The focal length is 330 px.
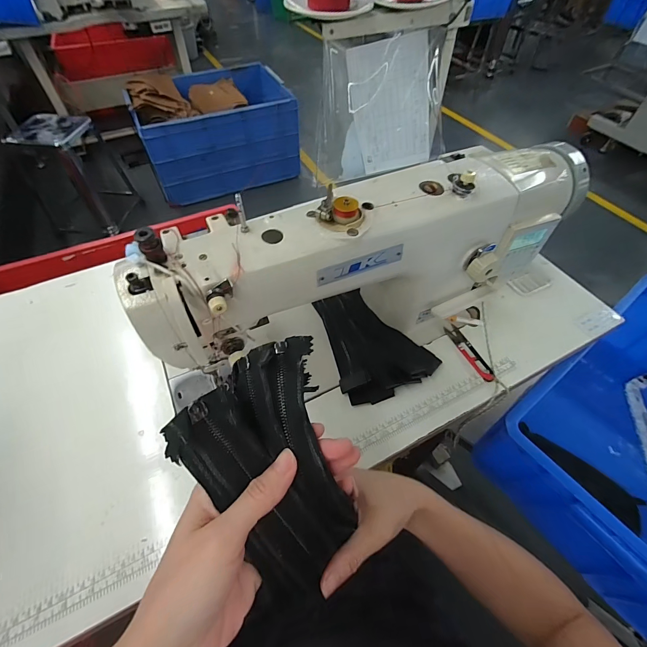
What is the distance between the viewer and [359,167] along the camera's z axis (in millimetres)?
664

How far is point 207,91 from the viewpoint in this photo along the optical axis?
2085 mm

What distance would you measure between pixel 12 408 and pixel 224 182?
1.807 m

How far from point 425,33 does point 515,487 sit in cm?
79.4

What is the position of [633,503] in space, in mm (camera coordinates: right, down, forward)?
(551, 319, 594)

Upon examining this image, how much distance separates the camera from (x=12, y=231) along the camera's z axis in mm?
1575

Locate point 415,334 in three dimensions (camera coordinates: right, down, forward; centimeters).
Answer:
(14.4, 1.7, 52.5)

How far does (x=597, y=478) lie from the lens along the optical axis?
2.040 ft

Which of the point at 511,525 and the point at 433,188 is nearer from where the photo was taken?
the point at 433,188

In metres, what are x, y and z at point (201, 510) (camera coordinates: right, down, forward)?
(-0.070, 0.107, 0.190)

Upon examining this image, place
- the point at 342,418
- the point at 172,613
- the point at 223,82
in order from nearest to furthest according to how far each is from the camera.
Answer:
the point at 172,613
the point at 342,418
the point at 223,82

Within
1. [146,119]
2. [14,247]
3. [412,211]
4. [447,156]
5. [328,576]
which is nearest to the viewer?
[328,576]

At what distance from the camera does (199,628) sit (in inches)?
6.51

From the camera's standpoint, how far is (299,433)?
0.681 feet

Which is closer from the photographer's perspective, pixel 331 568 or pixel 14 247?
pixel 331 568

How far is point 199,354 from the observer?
348mm

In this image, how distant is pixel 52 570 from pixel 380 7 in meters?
0.835

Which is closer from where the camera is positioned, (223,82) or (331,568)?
(331,568)

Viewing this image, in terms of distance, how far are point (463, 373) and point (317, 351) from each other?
0.216 m

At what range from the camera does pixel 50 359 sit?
0.515 meters

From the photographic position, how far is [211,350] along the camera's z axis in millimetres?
357

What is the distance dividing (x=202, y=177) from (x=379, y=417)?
1937 millimetres

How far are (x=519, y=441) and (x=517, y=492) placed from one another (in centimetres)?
16.2
